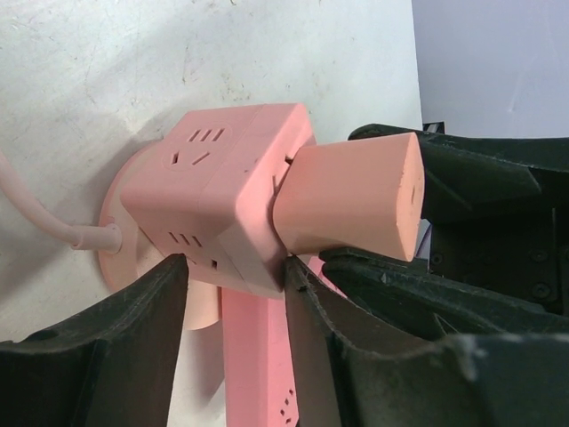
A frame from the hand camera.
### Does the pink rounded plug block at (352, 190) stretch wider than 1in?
Yes.

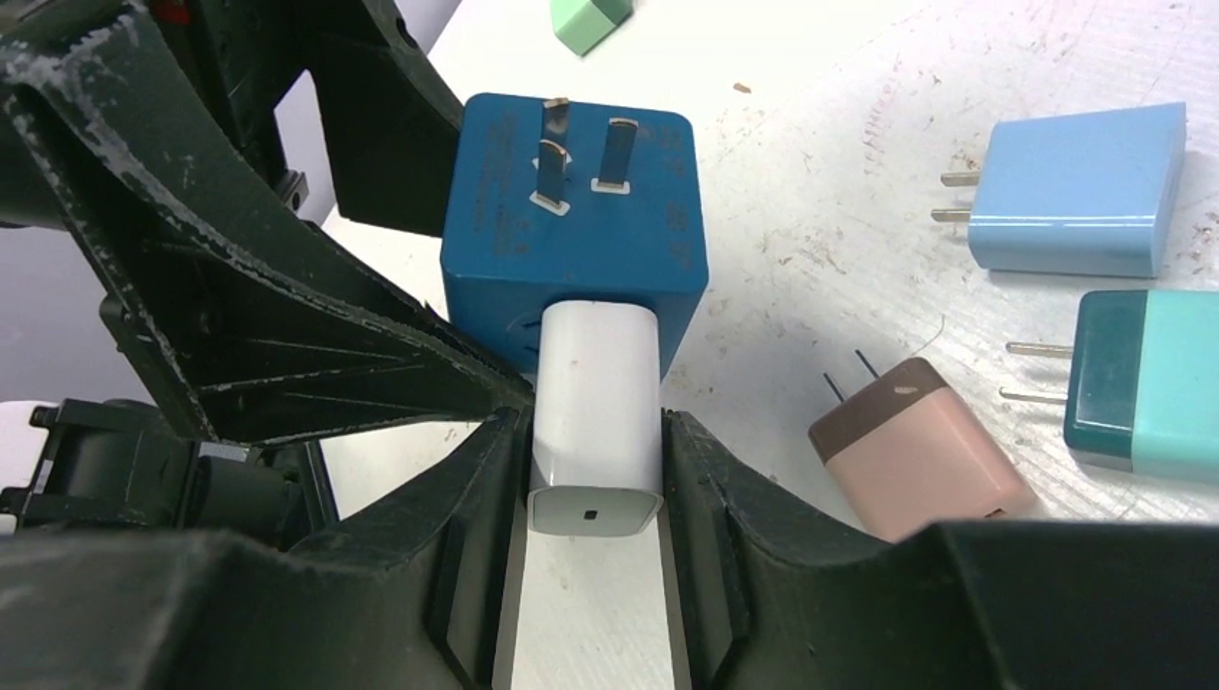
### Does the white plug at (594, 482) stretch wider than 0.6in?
Yes.

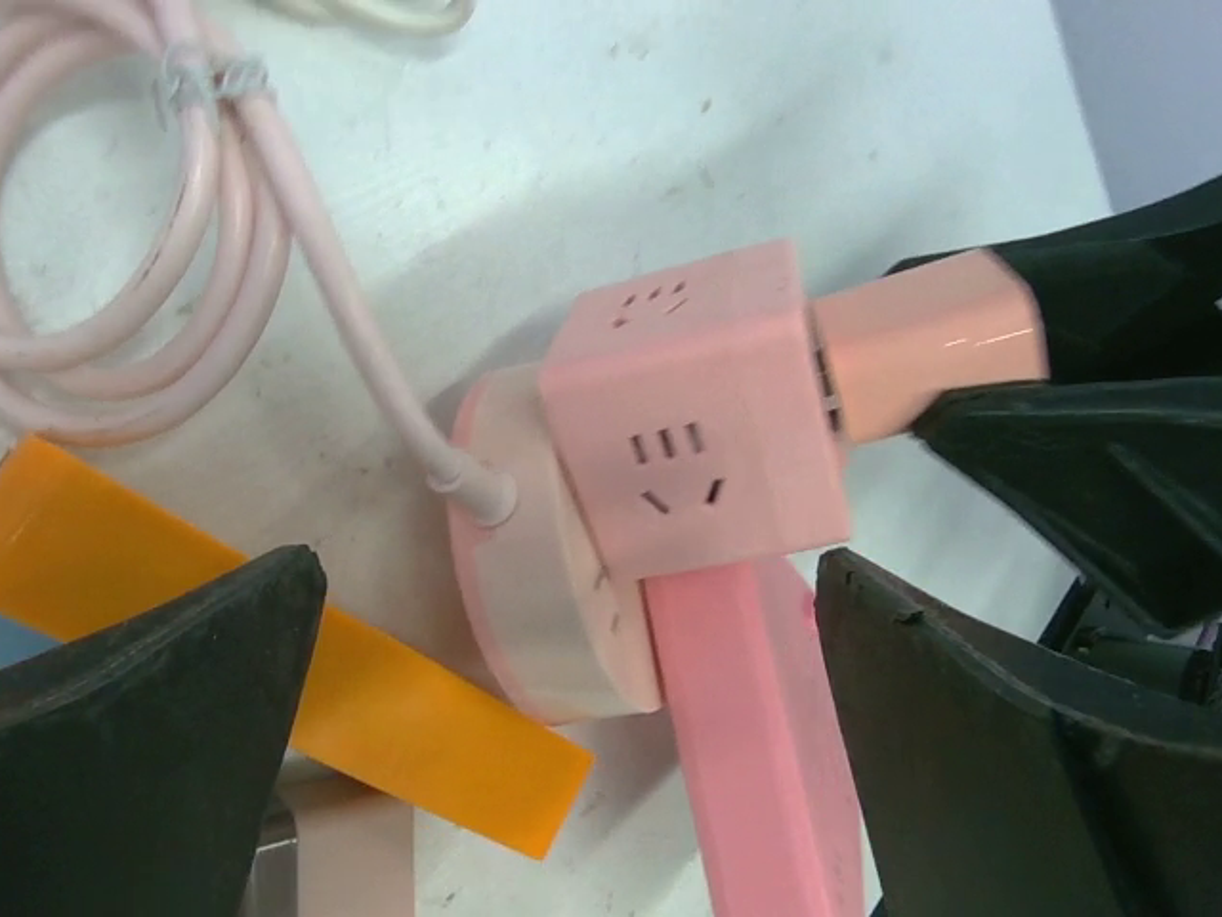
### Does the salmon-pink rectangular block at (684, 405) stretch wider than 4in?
No.

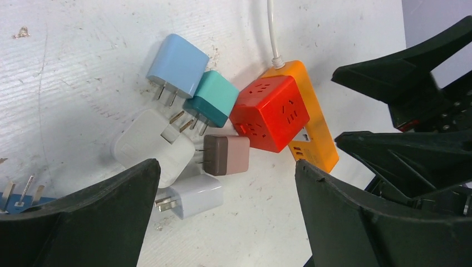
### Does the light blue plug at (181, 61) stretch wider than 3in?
No.

